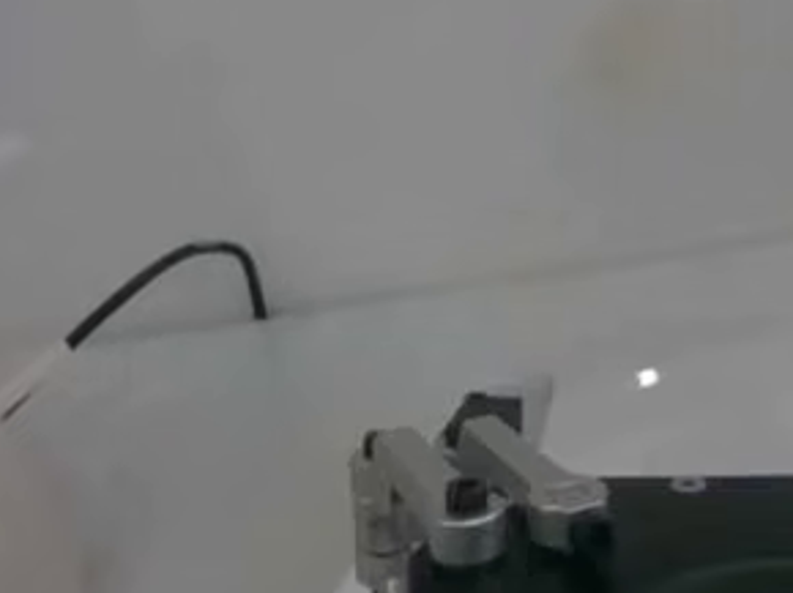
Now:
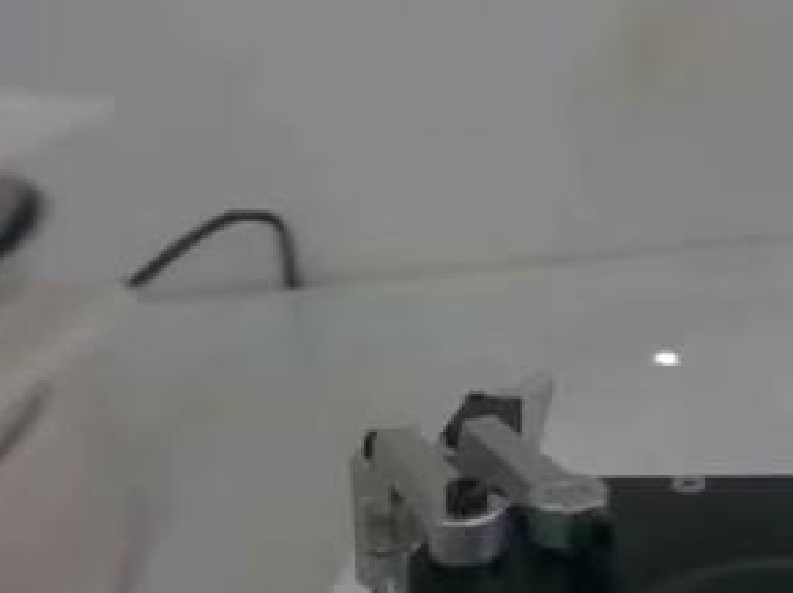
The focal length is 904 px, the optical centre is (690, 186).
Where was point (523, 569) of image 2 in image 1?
on the gripper
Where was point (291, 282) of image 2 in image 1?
[258, 314]
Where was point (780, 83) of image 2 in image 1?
[758, 80]
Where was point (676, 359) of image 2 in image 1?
[662, 373]
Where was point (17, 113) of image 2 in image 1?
out of view
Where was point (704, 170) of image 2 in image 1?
[684, 174]
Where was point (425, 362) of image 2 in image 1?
[401, 389]
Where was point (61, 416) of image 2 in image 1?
[0, 476]
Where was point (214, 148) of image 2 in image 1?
[174, 176]
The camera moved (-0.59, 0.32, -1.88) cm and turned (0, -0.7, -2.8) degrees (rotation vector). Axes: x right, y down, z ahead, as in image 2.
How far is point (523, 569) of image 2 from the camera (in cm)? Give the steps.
Match in image 1: it moves with the camera, so can't triangulate
Estimated depth ≈ 13.9 cm
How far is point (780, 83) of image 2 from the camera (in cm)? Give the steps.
Match in image 1: (758, 80)
Lens distortion: small
Corrected for the turn = (758, 80) rotated by (0, 0.7, 2.8) degrees = (774, 84)
Shift in x = 774 − 780 = -6 px, too small to triangulate
Estimated depth ≈ 59.1 cm
